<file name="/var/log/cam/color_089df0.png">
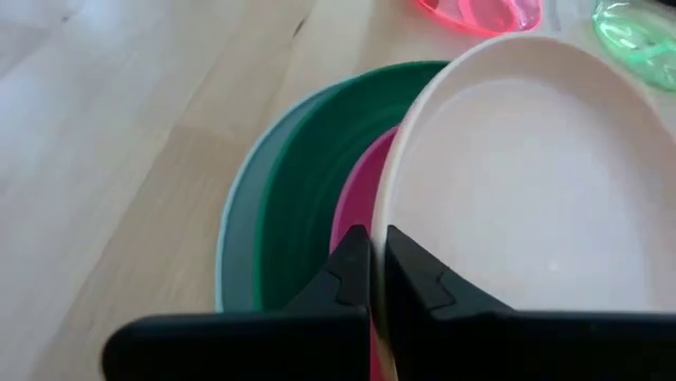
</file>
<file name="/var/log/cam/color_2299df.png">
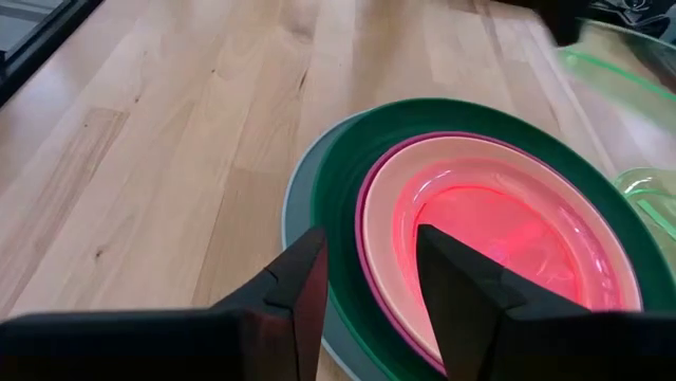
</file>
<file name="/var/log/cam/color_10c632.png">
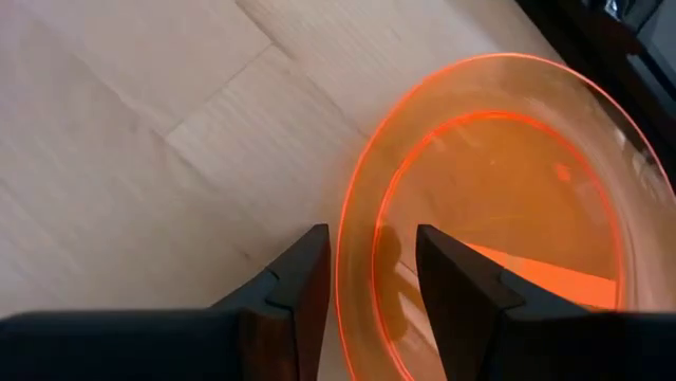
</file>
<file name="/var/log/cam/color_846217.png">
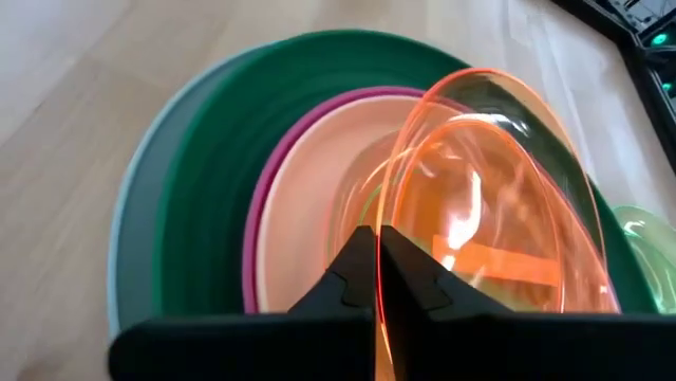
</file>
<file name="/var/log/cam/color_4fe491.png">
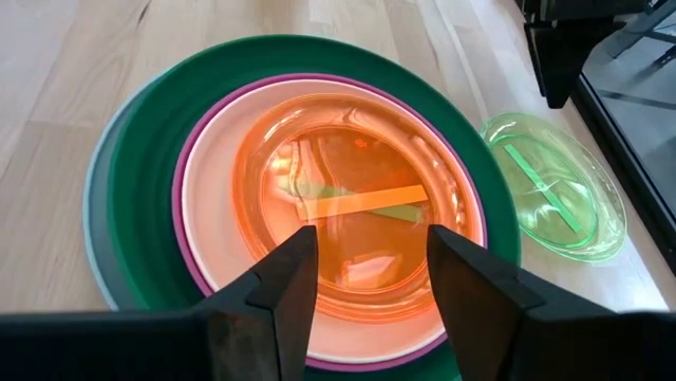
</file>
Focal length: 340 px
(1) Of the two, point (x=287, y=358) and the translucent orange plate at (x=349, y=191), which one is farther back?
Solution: translucent orange plate at (x=349, y=191)
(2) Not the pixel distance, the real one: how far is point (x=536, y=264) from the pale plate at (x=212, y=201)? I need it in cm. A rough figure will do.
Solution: 25
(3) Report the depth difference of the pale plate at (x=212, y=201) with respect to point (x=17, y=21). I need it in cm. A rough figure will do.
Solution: -6
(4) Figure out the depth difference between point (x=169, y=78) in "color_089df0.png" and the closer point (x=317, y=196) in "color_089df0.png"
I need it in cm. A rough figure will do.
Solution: 6
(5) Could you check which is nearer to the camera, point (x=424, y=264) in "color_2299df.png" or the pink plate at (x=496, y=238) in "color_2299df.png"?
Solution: point (x=424, y=264) in "color_2299df.png"
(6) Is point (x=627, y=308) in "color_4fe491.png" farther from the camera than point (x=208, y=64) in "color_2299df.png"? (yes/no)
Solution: No
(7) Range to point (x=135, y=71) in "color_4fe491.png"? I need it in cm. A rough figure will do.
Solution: 25
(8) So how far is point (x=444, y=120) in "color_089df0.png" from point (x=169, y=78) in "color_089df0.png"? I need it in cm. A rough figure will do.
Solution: 17
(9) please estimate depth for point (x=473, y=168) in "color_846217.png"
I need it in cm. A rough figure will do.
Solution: 15
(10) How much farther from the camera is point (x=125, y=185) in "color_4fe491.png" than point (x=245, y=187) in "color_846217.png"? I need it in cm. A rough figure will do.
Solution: 4
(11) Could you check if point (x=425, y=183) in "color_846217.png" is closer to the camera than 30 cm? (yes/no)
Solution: Yes
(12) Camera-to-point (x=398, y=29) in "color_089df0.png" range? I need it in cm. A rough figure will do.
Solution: 29
